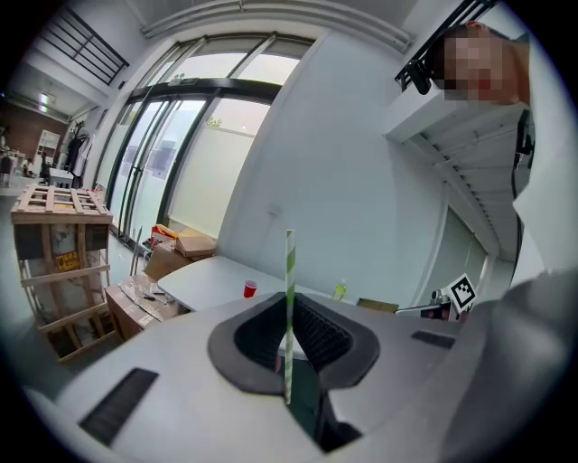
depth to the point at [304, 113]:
40.6 inches
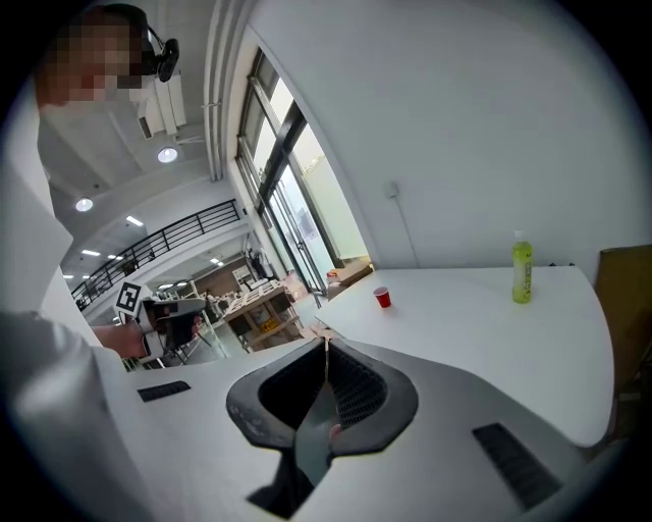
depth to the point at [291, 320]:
50.3 inches
